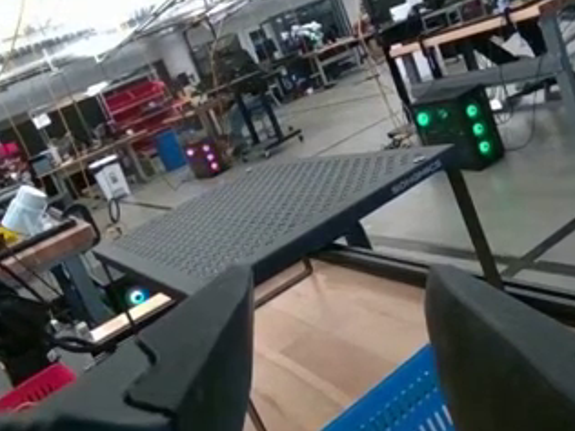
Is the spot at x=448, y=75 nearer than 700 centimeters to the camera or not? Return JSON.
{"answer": true}
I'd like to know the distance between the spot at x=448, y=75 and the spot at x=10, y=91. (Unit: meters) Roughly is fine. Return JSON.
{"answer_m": 3.15}
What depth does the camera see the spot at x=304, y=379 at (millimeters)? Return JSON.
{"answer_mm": 528}
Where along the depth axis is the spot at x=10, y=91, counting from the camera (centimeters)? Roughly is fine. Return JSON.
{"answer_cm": 436}
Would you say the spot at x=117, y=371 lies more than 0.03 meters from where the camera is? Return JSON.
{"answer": true}
